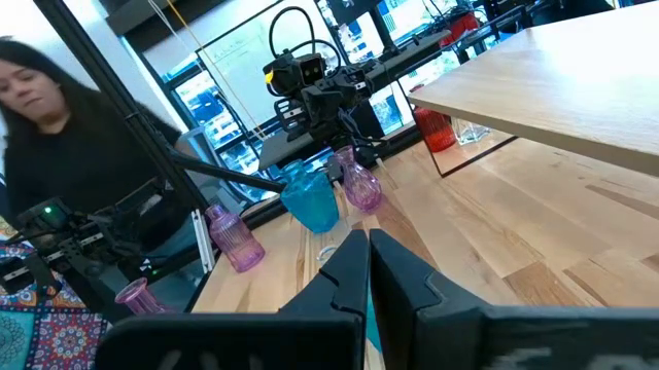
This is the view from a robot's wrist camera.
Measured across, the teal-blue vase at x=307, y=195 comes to 8.4cm.
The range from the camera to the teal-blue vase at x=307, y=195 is 55.8cm.
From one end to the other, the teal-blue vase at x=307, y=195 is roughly 13.2cm.
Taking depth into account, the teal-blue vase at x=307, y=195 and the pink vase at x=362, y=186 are 9.5cm apart.
